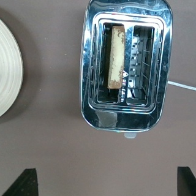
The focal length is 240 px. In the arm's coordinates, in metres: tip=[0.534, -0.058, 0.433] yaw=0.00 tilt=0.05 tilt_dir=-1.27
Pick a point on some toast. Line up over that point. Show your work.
Toast: pixel (117, 57)
Going straight down, the gripper lands at: (113, 93)
Error right in the image ≈ 0.008 m
Error up in the image ≈ 0.068 m
Image right, in the arm's axes = (cos(yaw), sin(yaw)) = (cos(0.00), sin(0.00)) = (1.000, 0.000)
Image up, in the arm's axes = (-sin(yaw), cos(yaw)) = (0.000, 1.000)
Move = error right × image right + error up × image up = 0.008 × (1.000, 0.000) + 0.068 × (0.000, 1.000) = (0.008, 0.068) m
Goal = tip + move = (0.534, -0.058) + (0.008, 0.068) = (0.542, 0.010) m
Length of the move = √(0.008² + 0.068²) = 0.068 m
Lined up already (within 0.02 m)? 0.068 ≥ 0.02, so no
